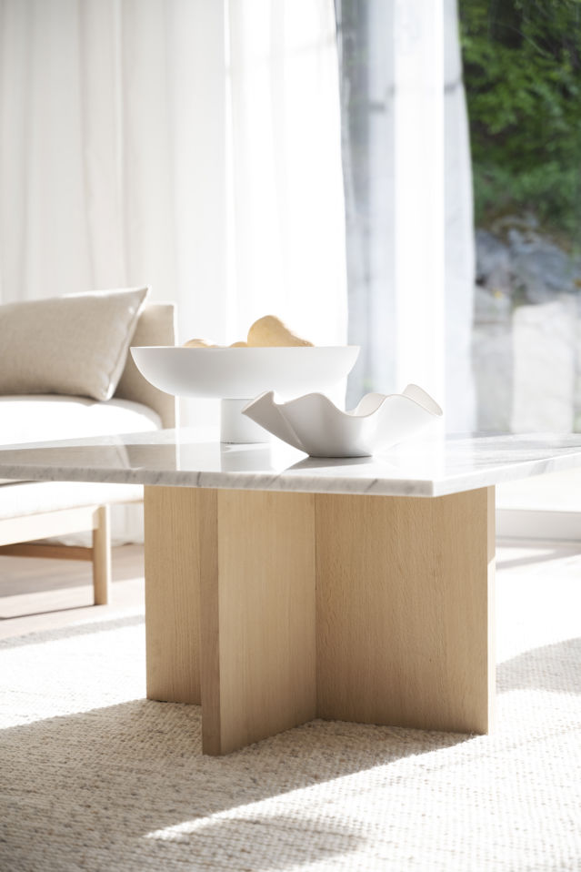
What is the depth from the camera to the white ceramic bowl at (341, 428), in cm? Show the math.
Edges: (254, 422), (442, 412)
Actual size across the view ≈ 26.0 cm
Size in pixels = √((442 − 254)² + (422 − 412)²) = 188 px
Focal length ≈ 1690 px
Distance from the camera = focal length × actual size / size in pixels = 1690 × 26.0 / 188 = 233.7 cm
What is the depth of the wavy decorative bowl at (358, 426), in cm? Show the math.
Edges: (250, 419), (441, 409)
Actual size across the view ≈ 26.3 cm
Size in pixels = √((441 − 250)² + (419 − 409)²) = 191 px
Distance from the camera = focal length × actual size / size in pixels = 1690 × 26.3 / 191 = 232.7 cm
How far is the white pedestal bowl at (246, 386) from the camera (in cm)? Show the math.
Edges: (131, 357), (357, 357)
Actual size across the view ≈ 35.5 cm
Size in pixels = 357 − 131 = 226 px
Distance from the camera = focal length × actual size / size in pixels = 1690 × 35.5 / 226 = 265.5 cm
